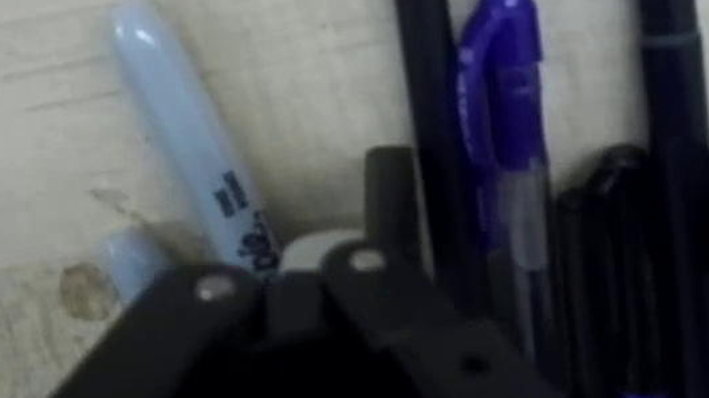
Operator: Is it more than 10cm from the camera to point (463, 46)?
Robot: yes
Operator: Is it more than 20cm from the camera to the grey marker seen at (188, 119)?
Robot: no
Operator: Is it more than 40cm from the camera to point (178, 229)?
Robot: no
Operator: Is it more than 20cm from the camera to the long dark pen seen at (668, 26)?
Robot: no
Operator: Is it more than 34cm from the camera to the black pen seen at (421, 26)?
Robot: no
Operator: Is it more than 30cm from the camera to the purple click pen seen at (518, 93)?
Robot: no
